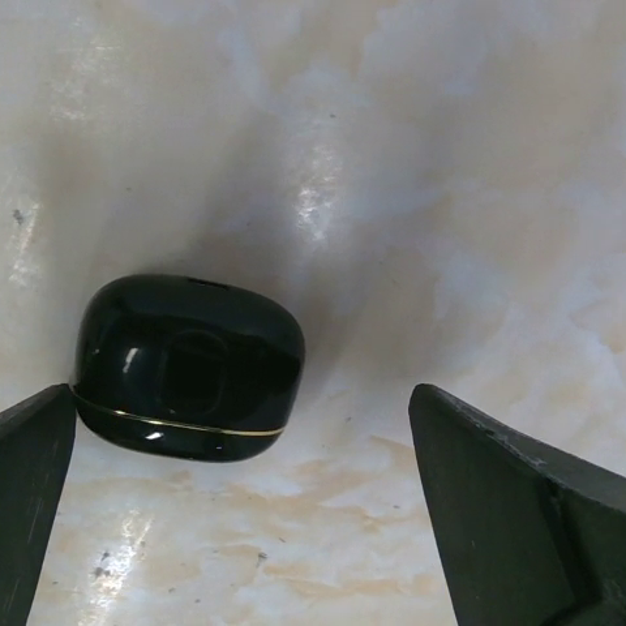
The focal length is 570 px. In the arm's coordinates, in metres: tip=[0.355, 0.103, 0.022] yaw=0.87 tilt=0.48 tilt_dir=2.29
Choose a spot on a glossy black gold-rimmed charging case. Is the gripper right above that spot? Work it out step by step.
Glossy black gold-rimmed charging case: pixel (189, 351)
Spot straight below the gripper: (242, 394)
Gap right in the picture: about -0.012 m
Gap up in the picture: about 0.022 m
Picture right, in the arm's axes = (cos(yaw), sin(yaw)) = (cos(0.87), sin(0.87)) = (0.645, 0.764)
Picture up, in the arm's axes = (-sin(yaw), cos(yaw)) = (-0.764, 0.645)
Move = gap right * picture right + gap up * picture up = -0.012 * (0.645, 0.764) + 0.022 * (-0.764, 0.645) = (-0.025, 0.005) m
Target = tip + move = (0.355, 0.103) + (-0.025, 0.005) = (0.330, 0.108) m
Distance to move = sqrt((-0.025)^2 + 0.005^2) = 0.025 m
Lined up (within 0.02 m)? 0.025 >= 0.02, so no
